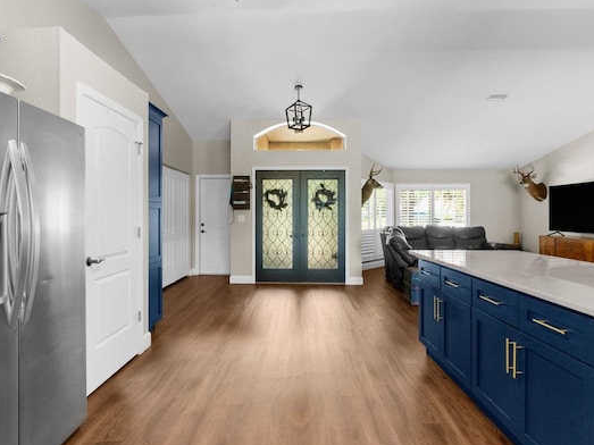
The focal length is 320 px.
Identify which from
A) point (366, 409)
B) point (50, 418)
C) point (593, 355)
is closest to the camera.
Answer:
point (593, 355)

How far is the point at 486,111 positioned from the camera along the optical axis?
18.3 ft

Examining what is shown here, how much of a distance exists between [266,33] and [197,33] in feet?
2.81

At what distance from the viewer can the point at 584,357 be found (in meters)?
1.27

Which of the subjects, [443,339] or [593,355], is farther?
[443,339]

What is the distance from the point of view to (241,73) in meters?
4.65

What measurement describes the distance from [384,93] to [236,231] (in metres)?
3.38

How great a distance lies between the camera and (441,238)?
656 centimetres

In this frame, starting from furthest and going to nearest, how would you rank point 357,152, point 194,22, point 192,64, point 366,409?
point 357,152, point 192,64, point 194,22, point 366,409

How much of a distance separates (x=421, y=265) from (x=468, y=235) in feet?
14.5

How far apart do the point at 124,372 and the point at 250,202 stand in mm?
3647

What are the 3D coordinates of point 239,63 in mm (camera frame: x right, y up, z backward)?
(-808, 2212, -4441)

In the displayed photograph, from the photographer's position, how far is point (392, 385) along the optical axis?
2.39 metres

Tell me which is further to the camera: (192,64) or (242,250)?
(242,250)

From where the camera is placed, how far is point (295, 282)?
5.87m

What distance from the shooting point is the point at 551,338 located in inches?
56.9

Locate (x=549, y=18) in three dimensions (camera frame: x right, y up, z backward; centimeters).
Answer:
(279, 226, -365)

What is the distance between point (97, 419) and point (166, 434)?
50 centimetres

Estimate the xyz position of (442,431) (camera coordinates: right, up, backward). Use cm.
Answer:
(84, -121, -189)

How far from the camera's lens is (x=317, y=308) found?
4.34 metres

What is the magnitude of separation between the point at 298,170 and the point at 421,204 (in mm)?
3988

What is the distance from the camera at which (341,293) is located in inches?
203

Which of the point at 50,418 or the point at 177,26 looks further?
the point at 177,26
